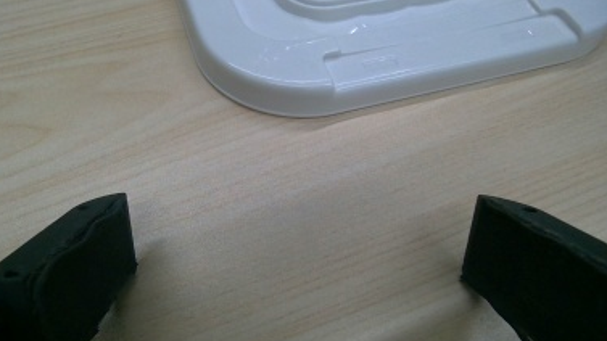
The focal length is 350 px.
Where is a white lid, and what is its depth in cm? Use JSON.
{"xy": [301, 57], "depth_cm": 11.7}
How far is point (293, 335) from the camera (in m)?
0.091
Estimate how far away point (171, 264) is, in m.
0.099
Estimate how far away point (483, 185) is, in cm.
10.9
